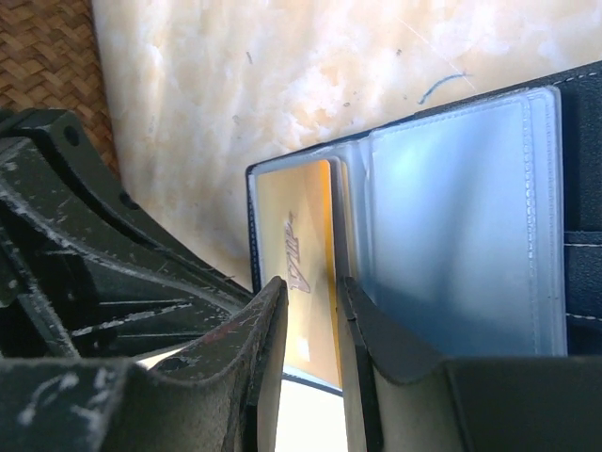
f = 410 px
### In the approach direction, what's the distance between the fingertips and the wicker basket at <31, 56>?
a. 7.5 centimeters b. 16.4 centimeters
b. 16.4 centimeters

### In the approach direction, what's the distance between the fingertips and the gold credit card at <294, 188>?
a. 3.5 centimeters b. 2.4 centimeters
a. 3.5 centimeters

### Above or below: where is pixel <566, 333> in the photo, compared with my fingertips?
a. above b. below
b. below

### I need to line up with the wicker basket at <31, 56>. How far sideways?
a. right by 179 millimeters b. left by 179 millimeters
b. left by 179 millimeters

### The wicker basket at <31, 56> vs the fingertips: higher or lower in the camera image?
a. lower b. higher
b. higher

